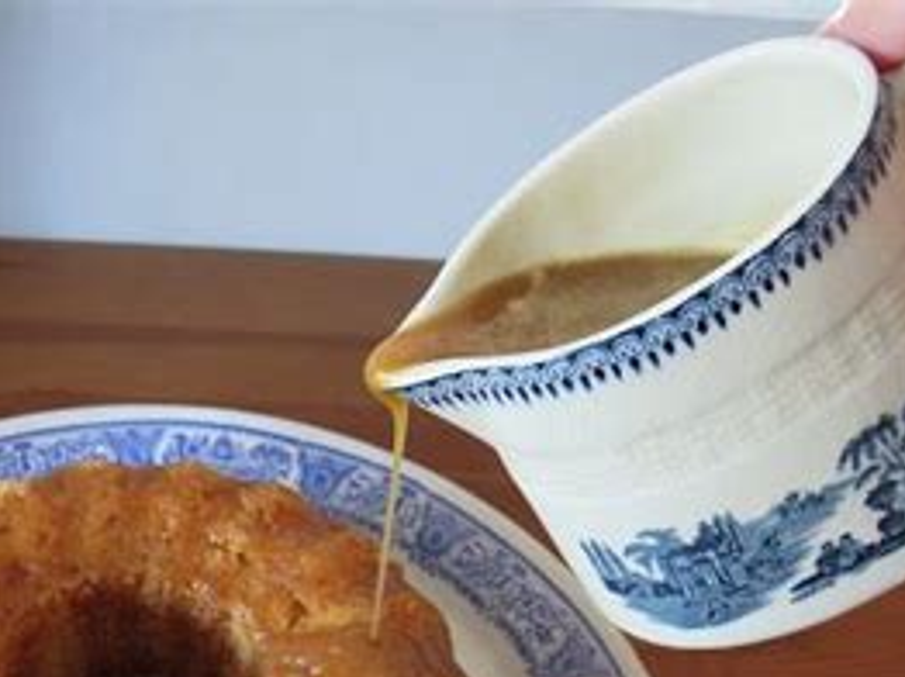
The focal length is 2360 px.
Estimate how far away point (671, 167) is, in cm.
51.7
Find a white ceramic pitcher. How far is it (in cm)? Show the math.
Pixel: (747, 357)
Edge pixels: (706, 640), (796, 39)
Apparent size = sqrt((796 - 706)^2 + (640 - 39)^2) = 608 px
Physical size: about 12.5 cm
Distance = focal length * physical size / apparent size = 2360 * 12.5 / 608 = 48.5 cm
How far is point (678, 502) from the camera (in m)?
0.490
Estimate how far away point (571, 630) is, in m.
0.658
